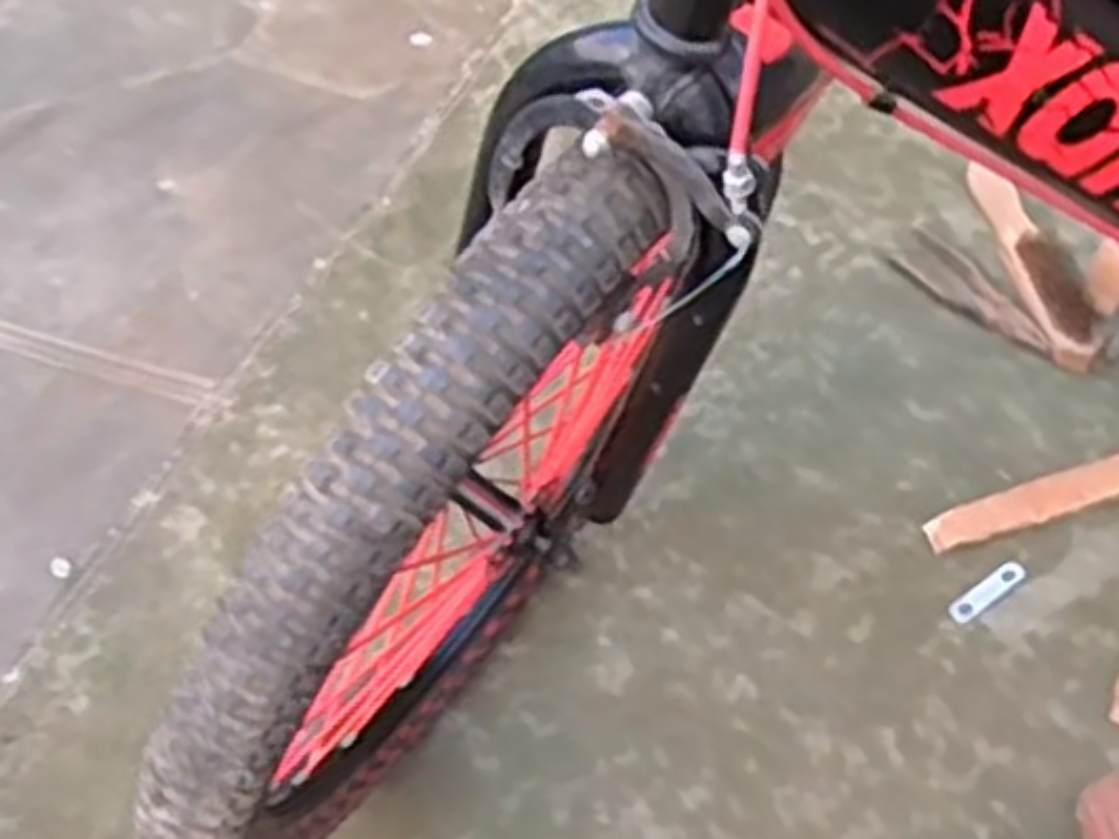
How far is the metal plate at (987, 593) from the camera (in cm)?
99.4
